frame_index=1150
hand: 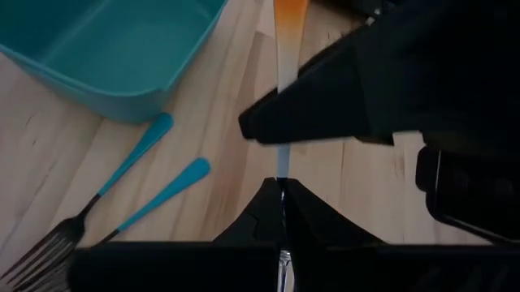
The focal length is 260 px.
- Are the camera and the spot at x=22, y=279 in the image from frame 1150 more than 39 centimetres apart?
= no
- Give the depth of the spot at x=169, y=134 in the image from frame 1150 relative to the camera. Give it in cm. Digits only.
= 26.0
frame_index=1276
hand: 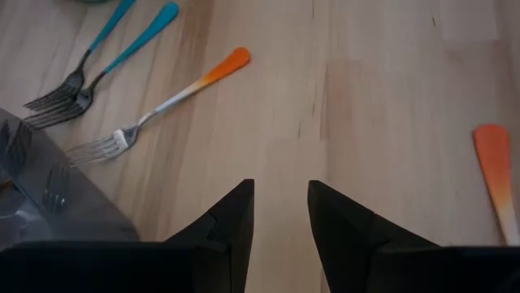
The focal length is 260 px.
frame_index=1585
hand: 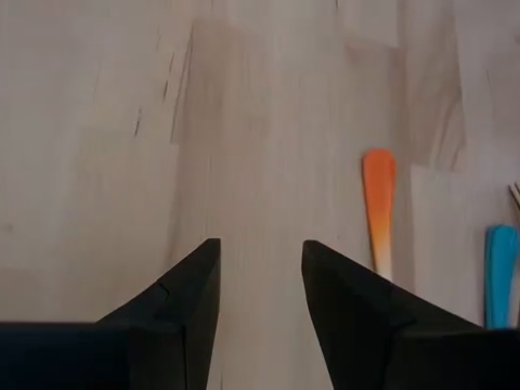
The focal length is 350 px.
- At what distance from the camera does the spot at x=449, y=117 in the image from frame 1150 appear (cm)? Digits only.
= 7.6
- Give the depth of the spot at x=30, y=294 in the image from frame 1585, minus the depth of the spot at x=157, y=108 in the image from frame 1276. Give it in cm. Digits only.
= -9.3
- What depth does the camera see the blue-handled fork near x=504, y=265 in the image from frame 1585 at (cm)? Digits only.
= 23.0
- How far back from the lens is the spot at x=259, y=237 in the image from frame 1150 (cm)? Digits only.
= 6.1
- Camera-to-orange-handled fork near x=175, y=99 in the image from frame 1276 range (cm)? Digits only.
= 22.8
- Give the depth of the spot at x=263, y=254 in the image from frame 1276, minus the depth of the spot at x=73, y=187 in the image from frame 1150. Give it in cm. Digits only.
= -3.2
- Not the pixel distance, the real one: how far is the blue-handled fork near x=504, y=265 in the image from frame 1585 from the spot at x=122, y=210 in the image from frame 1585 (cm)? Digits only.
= 23.1
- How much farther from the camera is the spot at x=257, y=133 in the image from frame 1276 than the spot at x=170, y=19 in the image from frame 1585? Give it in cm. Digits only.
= 3.2
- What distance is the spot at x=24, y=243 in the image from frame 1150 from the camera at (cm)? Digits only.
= 19.7
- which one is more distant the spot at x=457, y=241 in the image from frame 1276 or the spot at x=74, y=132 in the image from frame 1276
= spot at x=74, y=132 in the image from frame 1276
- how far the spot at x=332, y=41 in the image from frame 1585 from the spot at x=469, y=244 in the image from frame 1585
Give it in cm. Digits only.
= 15.2
